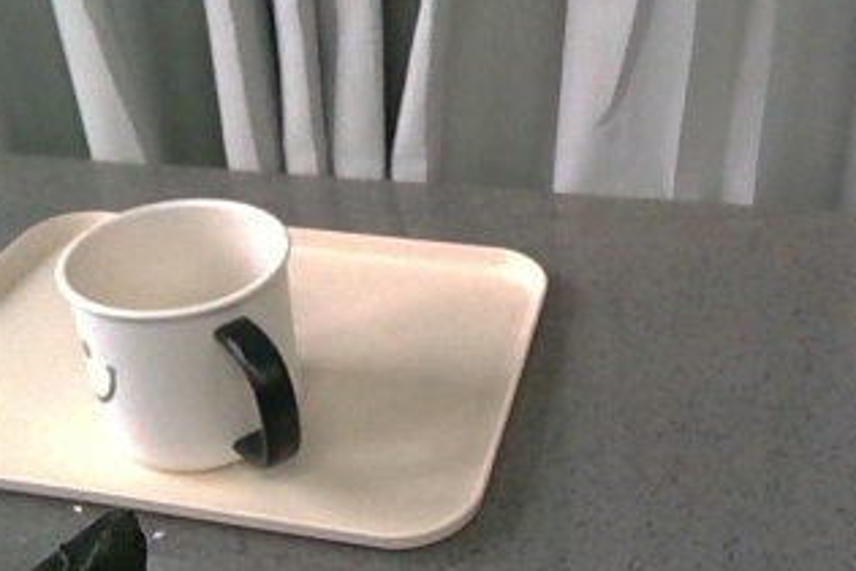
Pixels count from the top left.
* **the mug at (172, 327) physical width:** 8.2 centimeters.
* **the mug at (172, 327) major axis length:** 12.1 centimeters.
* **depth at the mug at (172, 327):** 41.8 centimeters.
